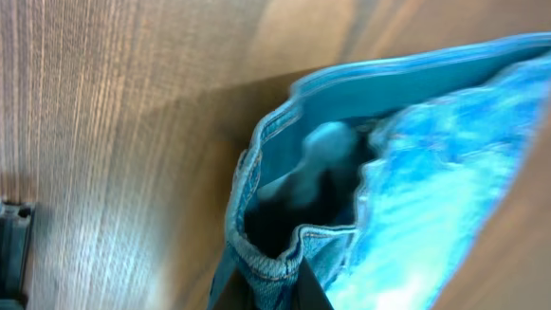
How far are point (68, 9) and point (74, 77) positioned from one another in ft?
0.101

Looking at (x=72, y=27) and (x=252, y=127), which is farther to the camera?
(x=252, y=127)

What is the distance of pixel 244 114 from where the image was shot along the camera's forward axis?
19.7 centimetres

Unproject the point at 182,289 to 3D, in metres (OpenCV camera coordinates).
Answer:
(-0.081, 0.117, 0.263)

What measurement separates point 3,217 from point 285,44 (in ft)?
0.593

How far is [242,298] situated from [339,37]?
17.1 centimetres

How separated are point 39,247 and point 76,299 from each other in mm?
59

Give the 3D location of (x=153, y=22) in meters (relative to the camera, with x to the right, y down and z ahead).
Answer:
(-0.060, -0.066, 0.152)

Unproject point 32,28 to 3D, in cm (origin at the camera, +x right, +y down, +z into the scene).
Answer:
(-10.8, -5.6, 13.7)

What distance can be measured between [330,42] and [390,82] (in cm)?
5.8

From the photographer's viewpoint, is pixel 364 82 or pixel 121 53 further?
pixel 364 82

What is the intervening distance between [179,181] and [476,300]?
67.1cm

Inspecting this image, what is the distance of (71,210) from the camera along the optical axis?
0.188 metres

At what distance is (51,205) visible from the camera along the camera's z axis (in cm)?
18.1

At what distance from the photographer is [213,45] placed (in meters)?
0.168

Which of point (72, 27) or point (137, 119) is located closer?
point (72, 27)

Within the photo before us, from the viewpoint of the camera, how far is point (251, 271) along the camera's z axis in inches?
3.00

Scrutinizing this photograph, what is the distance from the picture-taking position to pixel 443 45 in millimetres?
228

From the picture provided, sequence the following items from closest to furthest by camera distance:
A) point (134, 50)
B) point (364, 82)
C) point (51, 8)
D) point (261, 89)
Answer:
point (51, 8), point (134, 50), point (261, 89), point (364, 82)

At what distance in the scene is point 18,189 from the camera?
6.67 inches

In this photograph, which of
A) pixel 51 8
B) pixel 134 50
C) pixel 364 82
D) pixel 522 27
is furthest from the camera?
pixel 522 27

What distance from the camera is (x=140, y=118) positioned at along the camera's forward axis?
0.573ft

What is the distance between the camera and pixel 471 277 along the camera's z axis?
1.709ft
